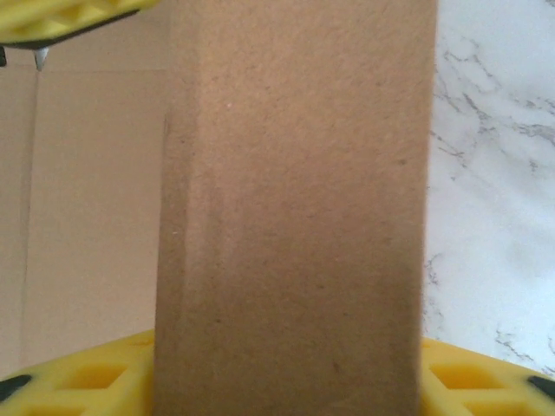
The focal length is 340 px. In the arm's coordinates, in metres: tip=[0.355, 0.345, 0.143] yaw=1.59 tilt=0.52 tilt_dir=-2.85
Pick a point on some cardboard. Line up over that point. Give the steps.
Cardboard: at (296, 151)
Where the gripper would land: (279, 342)
Error right in the picture: about 0.009 m
Error up in the picture: about 0.045 m
Picture right, in the arm's axes = (cos(yaw), sin(yaw)) = (cos(1.59), sin(1.59)) = (-0.019, 1.000)
Picture up, in the arm's axes = (-sin(yaw), cos(yaw)) = (-1.000, -0.019)
Move = error right * picture right + error up * picture up = 0.009 * (-0.019, 1.000) + 0.045 * (-1.000, -0.019) = (-0.045, 0.008) m
New position = tip + move = (0.355, 0.345) + (-0.045, 0.008) = (0.310, 0.353) m
Distance to move = sqrt((-0.045)^2 + 0.008^2) = 0.046 m
Already lined up (within 0.02 m)? 0.046 >= 0.02, so no
